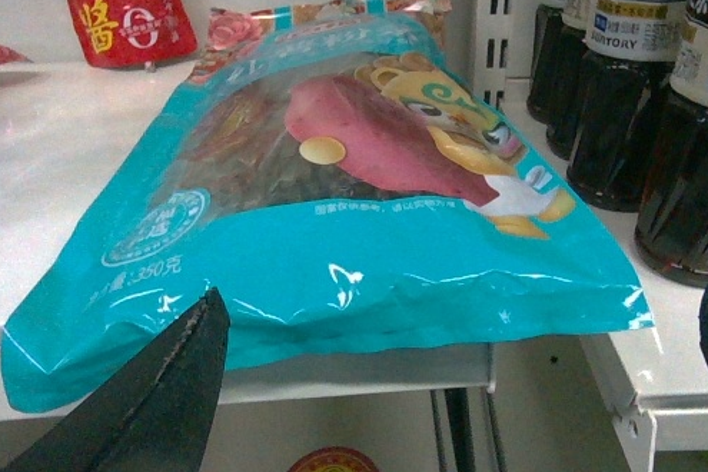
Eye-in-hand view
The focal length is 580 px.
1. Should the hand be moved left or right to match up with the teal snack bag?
Left
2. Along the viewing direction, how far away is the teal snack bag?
20.7 cm
